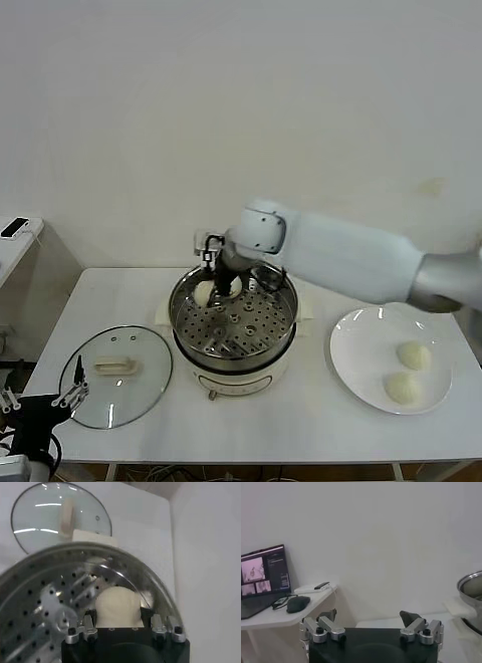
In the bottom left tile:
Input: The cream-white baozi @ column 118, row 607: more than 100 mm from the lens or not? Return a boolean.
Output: True
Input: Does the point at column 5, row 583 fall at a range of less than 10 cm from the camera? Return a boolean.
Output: False
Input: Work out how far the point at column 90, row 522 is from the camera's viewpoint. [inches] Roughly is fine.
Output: It's roughly 20 in from the lens.
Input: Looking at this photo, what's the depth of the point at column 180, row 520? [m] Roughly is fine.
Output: Roughly 0.61 m from the viewpoint.
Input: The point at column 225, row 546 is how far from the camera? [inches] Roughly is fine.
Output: Its depth is about 18 in.
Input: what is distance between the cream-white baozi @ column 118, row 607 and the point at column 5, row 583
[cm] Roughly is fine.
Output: That's roughly 15 cm.
